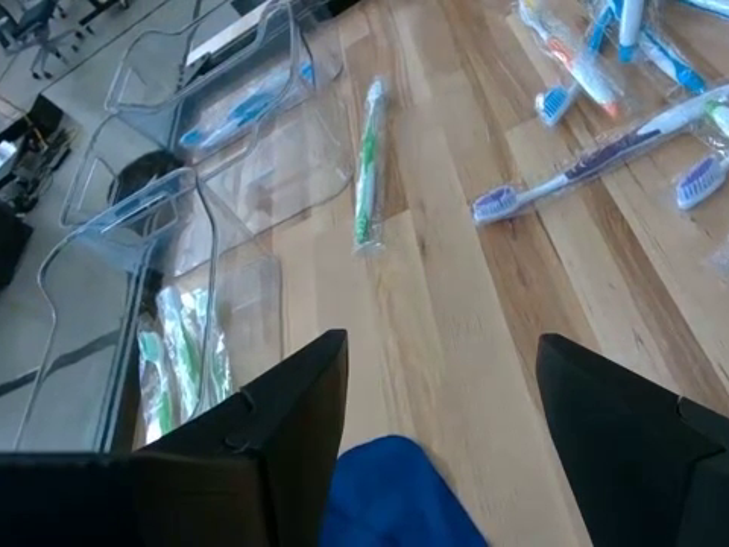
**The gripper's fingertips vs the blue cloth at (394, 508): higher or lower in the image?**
higher

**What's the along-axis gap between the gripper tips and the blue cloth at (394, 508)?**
11.2 centimetres

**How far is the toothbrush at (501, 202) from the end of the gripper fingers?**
24.1 centimetres

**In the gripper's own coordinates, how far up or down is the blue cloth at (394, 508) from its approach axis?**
15.4 centimetres down

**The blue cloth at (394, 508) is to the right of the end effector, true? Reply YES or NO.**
NO

